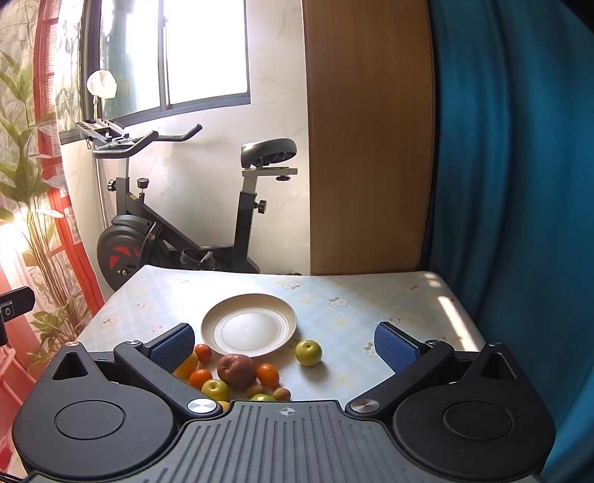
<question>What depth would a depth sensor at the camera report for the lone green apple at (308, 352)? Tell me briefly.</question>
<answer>Maybe 46.5 centimeters.</answer>
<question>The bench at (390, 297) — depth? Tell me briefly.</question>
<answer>64.6 centimeters.</answer>
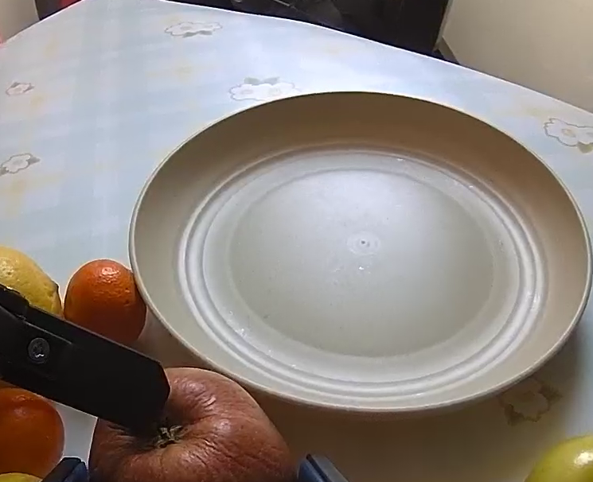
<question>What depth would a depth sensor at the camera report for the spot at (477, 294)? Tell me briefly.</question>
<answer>Maybe 24.7 centimeters.</answer>
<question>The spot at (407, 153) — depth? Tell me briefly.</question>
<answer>31.2 centimeters.</answer>
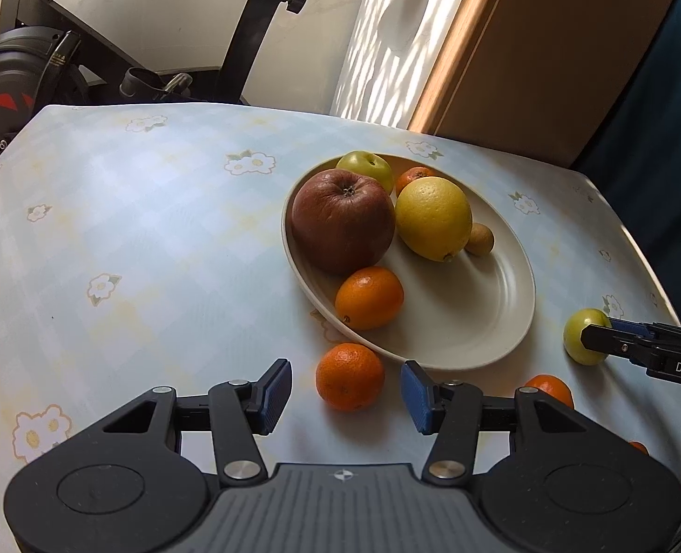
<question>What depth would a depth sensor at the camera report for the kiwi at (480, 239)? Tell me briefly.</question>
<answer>Maybe 26.5 centimeters.</answer>
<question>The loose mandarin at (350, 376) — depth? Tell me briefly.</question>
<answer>16.4 centimeters.</answer>
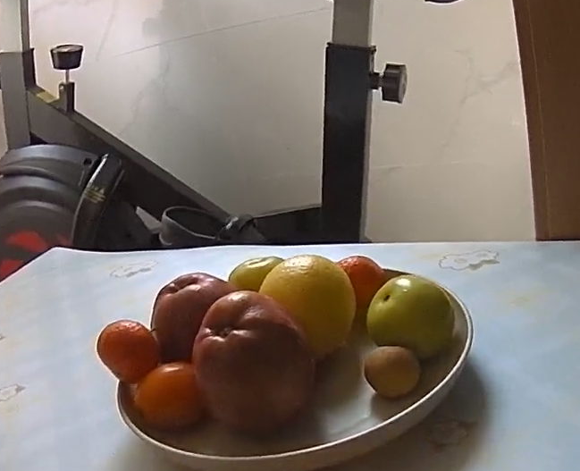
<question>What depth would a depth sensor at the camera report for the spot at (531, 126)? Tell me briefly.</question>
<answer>Maybe 51.9 centimeters.</answer>
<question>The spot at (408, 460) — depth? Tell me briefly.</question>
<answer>29.3 centimeters.</answer>
